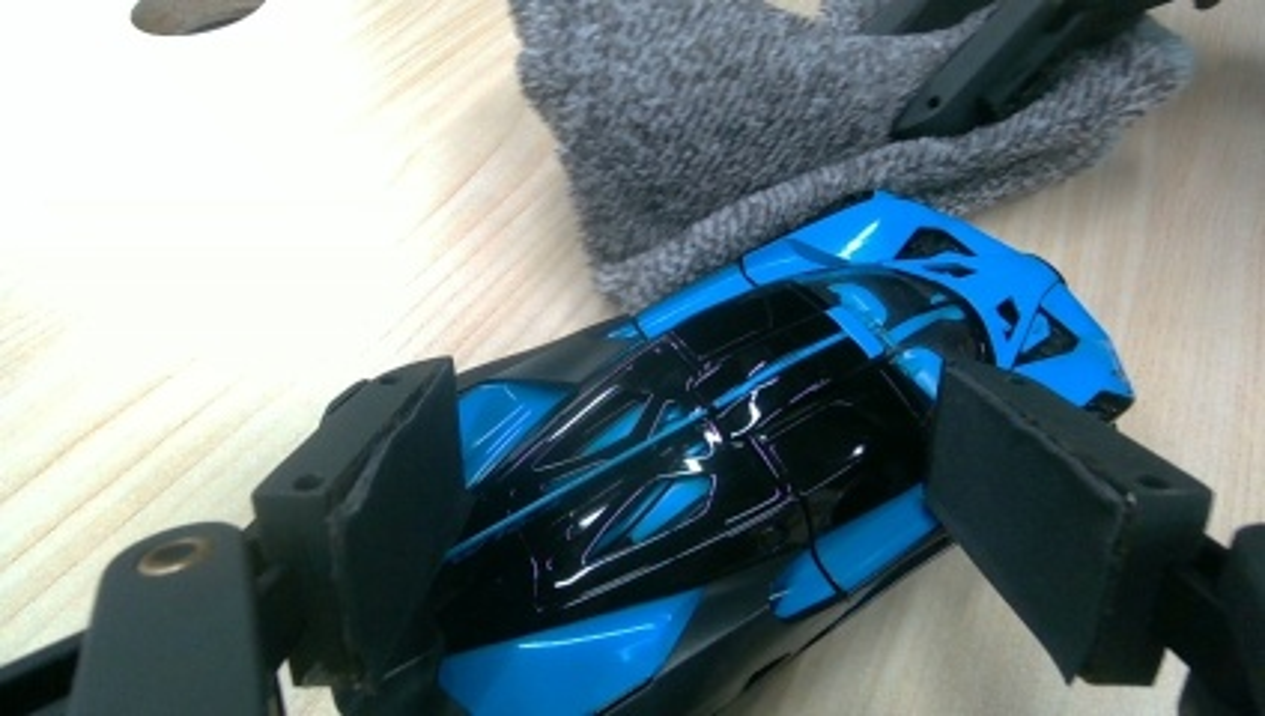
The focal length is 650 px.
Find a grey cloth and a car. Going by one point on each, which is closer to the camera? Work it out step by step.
Grey cloth: at (717, 102), depth ≈ 13.3 cm
Car: at (696, 440), depth ≈ 9.5 cm
Compare the depths: 9.5 < 13.3
Closer: car
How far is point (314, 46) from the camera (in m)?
0.222
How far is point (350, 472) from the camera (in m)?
0.063
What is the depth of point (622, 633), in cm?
8.6
